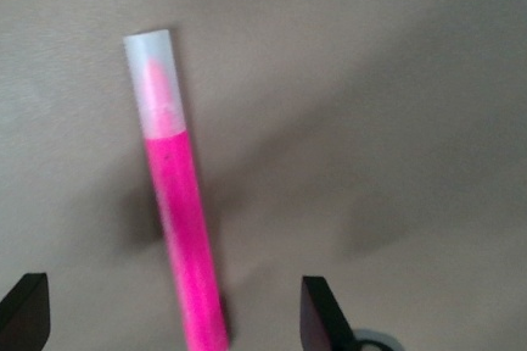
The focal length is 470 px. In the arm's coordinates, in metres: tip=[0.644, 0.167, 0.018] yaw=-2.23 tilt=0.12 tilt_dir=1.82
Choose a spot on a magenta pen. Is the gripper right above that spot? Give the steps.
Magenta pen: pixel (177, 218)
Spot straight below the gripper: (182, 275)
Gap right in the image ≈ -0.001 m
Gap up in the image ≈ 0.024 m
Image right, in the arm's axes = (cos(yaw), sin(yaw)) = (cos(-2.23), sin(-2.23)) = (-0.612, -0.790)
Image up, in the arm's axes = (-sin(yaw), cos(yaw)) = (0.790, -0.612)
Move = gap right * image right + gap up * image up = -0.001 * (-0.612, -0.790) + 0.024 * (0.790, -0.612) = (0.020, -0.014) m
New position = tip + move = (0.644, 0.167) + (0.020, -0.014) = (0.664, 0.153) m
Distance to move = sqrt(0.020^2 + (-0.014)^2) = 0.024 m
Lined up (within 0.02 m)? 0.024 >= 0.02, so no
